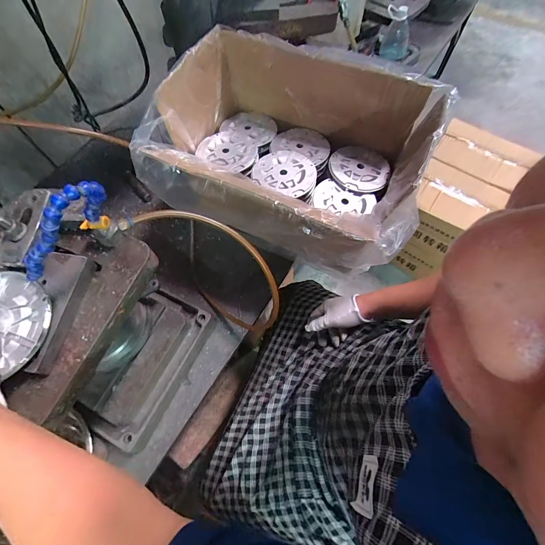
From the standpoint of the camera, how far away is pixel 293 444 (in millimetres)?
555

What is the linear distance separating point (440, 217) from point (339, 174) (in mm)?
605

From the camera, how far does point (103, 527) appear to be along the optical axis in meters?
0.246

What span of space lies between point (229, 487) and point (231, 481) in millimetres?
11

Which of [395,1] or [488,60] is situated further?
[488,60]

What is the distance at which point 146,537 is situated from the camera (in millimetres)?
250

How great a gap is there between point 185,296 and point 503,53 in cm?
242.5

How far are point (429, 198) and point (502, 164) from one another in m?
0.330

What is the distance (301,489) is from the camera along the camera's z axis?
1.661 ft

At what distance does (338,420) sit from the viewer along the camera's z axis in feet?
1.234

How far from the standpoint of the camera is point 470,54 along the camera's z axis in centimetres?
183.9

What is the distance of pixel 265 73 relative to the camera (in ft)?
2.266

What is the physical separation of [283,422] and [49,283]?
47.7 centimetres

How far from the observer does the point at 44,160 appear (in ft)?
3.333

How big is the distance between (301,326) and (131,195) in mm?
626

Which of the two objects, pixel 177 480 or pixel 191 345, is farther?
pixel 177 480

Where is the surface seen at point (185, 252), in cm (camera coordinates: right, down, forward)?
(-22.6, -5.2, 78.8)

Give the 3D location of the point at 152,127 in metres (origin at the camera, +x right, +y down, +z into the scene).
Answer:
(-0.222, -0.267, 0.558)

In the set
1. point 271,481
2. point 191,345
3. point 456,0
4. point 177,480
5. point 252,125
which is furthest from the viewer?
point 456,0

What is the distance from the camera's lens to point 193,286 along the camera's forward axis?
74.2 cm

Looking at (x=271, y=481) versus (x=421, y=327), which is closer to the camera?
(x=421, y=327)

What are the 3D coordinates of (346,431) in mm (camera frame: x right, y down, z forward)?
(89, 191, 364)

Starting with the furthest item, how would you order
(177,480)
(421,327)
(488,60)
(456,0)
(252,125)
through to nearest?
1. (488,60)
2. (456,0)
3. (177,480)
4. (252,125)
5. (421,327)
